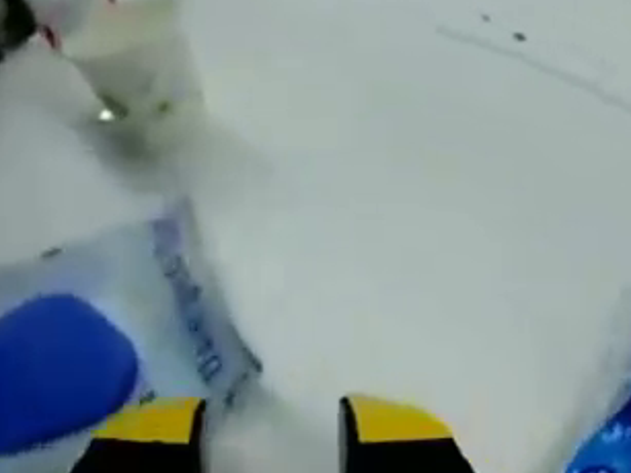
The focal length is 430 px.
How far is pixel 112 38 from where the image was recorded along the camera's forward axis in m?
0.199

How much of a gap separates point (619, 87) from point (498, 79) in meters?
0.093

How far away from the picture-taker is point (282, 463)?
0.144 metres

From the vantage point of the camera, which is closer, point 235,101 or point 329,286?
point 329,286

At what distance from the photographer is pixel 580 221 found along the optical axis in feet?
0.597

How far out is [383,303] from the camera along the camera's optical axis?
0.580ft

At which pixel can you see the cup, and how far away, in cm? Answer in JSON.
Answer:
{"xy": [132, 64], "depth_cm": 18.7}

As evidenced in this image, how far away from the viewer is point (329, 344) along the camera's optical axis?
0.170 meters

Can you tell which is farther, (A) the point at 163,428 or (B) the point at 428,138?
(B) the point at 428,138

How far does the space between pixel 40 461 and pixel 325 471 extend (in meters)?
0.119

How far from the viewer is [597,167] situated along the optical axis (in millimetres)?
197

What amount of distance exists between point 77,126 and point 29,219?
0.290 feet

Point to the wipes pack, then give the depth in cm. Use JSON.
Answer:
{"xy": [46, 371], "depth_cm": 16.0}

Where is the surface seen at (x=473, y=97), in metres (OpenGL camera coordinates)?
(0.096, 0.080, -0.239)

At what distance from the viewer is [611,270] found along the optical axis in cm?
16.5

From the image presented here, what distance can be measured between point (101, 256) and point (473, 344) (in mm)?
172

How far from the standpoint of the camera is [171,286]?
172 millimetres

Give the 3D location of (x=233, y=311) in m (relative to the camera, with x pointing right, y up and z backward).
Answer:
(-0.035, -0.033, -0.183)

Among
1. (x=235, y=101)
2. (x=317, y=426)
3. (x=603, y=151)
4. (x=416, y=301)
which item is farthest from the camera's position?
(x=235, y=101)
